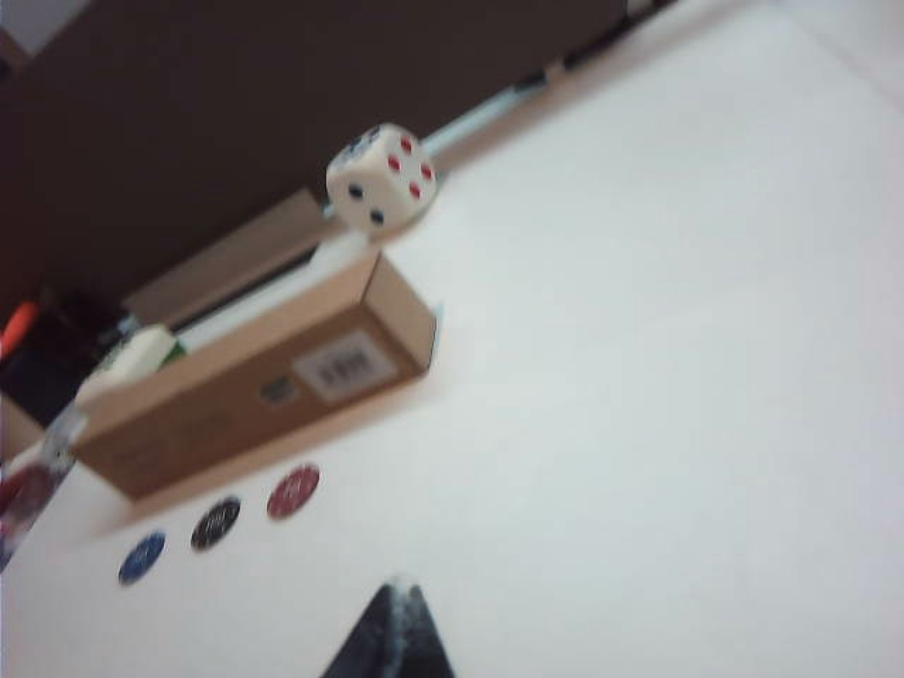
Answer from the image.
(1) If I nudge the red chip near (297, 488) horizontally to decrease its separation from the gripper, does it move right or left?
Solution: right
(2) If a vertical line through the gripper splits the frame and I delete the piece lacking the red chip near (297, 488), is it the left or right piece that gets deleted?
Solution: right
